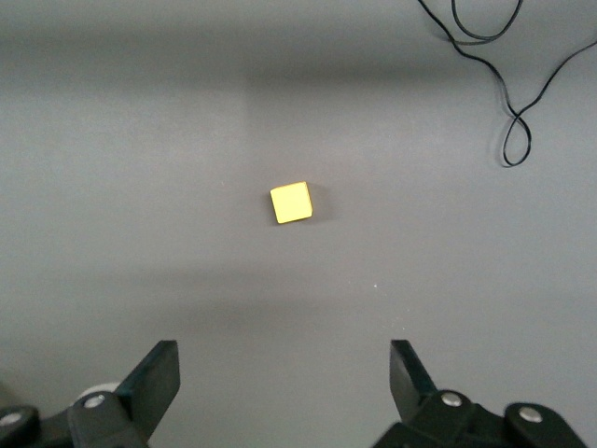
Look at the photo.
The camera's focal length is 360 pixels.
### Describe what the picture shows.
A small yellow block sits on a plain grey surface, with a looped black cable at the top right and two black gripper fingers at the bottom.

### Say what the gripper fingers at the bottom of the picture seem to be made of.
They seem to be made of black plastic, with metal screws or pins.

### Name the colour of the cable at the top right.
The cable is black.

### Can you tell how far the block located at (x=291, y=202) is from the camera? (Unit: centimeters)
The block located at (x=291, y=202) sits about 51.8 centimeters away.

